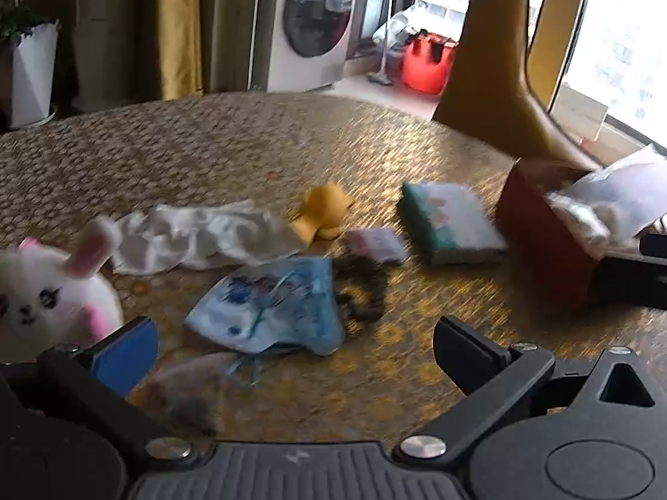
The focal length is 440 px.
Operator: If the camera focused exactly on the white bunny plush, would the blue packet at (282, 302) be blurred because it lies behind the focus or in front of the focus?
Robot: behind the focus
Operator: If someone looked at this image through the back of the sheet, on which side of the yellow soft toy would they see the white bunny plush, left or right?
Robot: right
Operator: Does nudging the white bunny plush on its right side, as the camera sees it, move it closer or farther, relative to the blue packet at (282, 302)?
Robot: farther
